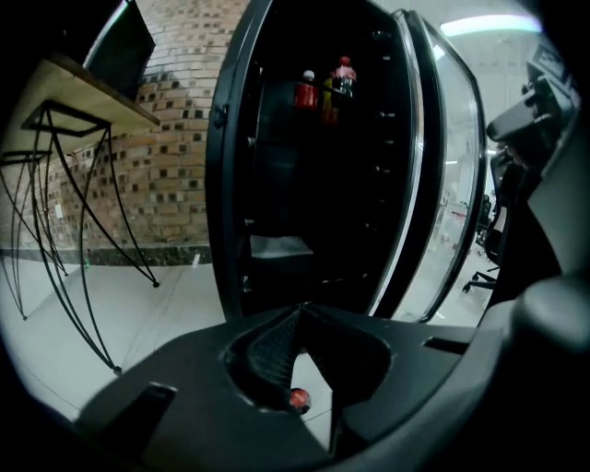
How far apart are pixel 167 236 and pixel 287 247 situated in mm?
775

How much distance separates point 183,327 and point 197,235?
52.3cm

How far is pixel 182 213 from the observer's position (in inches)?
26.10

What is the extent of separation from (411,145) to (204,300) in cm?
87.1

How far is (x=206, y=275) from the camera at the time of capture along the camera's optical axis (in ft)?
2.25

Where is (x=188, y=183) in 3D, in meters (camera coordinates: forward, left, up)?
(0.628, 0.597, 0.280)

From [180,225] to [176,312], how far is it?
0.49 metres

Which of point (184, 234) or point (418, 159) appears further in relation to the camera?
point (184, 234)

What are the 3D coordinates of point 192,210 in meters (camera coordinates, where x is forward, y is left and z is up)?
(0.680, 0.599, 0.137)

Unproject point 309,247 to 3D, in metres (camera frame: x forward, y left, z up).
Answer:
(0.482, -0.043, -0.045)

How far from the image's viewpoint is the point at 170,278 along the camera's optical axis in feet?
1.95

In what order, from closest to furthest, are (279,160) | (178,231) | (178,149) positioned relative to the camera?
(279,160)
(178,149)
(178,231)

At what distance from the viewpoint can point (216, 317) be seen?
1.505 ft

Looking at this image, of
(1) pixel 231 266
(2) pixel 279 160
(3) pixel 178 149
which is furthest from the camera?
(3) pixel 178 149

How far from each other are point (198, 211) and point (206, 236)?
0.16 meters

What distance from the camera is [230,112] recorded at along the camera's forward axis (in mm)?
120

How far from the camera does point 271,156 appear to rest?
0.42m

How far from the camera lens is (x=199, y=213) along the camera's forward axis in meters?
0.70

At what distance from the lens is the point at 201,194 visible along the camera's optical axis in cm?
67.3

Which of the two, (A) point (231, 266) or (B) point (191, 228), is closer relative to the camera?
(A) point (231, 266)

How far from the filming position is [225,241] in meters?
0.17

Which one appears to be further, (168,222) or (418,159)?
(168,222)

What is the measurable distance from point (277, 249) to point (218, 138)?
0.35m
